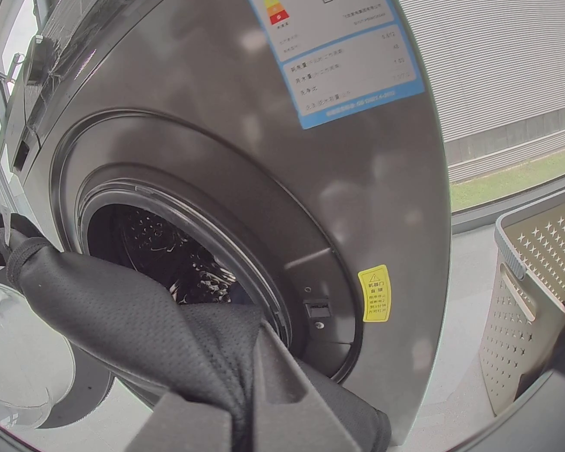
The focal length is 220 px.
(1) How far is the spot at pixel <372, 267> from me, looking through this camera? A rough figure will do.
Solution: The spot at pixel <372, 267> sits about 146 millimetres away.
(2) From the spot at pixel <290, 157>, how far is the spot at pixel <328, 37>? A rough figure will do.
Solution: That's roughly 66 millimetres.
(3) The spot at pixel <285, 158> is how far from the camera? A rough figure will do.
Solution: Around 124 millimetres.
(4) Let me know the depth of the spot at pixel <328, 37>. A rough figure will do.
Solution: 87 millimetres.
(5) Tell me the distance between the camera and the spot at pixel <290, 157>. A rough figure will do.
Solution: Estimated at 123 millimetres.
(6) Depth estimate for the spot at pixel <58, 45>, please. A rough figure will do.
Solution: 95 millimetres, roughly.
